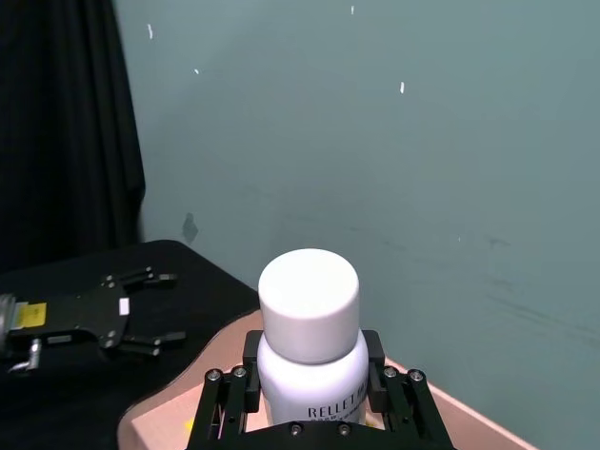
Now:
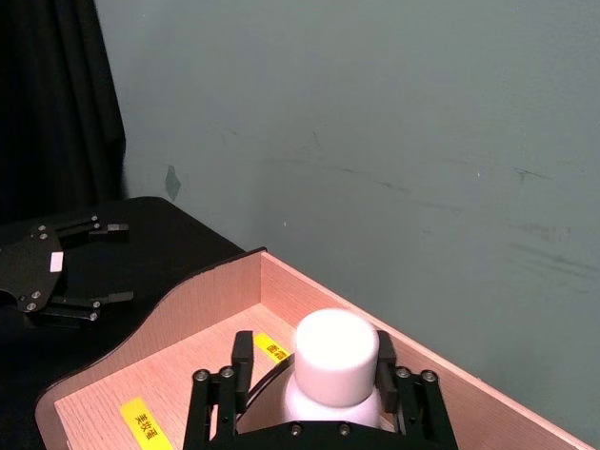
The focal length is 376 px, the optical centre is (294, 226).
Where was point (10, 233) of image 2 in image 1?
[45, 274]
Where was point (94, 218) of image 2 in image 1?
[148, 269]
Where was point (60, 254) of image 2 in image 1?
[126, 300]
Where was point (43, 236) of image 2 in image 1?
[111, 285]
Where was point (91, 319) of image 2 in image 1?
[154, 354]
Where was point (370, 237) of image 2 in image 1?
[372, 285]
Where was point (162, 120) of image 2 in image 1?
[184, 173]
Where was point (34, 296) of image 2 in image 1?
[110, 334]
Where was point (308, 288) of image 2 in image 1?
hidden
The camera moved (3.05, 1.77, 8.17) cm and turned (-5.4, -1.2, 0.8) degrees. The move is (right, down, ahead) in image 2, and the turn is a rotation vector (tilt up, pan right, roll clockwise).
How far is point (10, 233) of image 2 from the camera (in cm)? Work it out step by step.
Same point in image 1: (45, 274)
Lens distortion: small
Corrected for the turn = (45, 274) rotated by (5.4, 1.2, -0.8) degrees = (59, 241)
Disparity in x = 59 − 10 = 49 px
Pixels from centre = 59 − 294 = -235 px
Depth = (focal length × move right − pixels from centre × move ahead) / disparity = (376 × 3.05 − (-235) × 8.17) / 49 = (1146.8 − (-1919.95)) / 49 = 3066.75 / 49 = 62.6 cm
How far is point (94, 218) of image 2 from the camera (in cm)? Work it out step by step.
Same point in image 1: (148, 269)
Lens distortion: small
Corrected for the turn = (148, 269) rotated by (5.4, 1.2, -0.8) degrees = (158, 235)
Disparity in x = 158 − 94 = 64 px
Pixels from centre = 158 − 294 = -136 px
Depth = (focal length × move right − pixels from centre × move ahead) / disparity = (376 × 3.05 − (-136) × 8.17) / 64 = (1146.8 − (-1111.12)) / 64 = 2257.92 / 64 = 35.3 cm
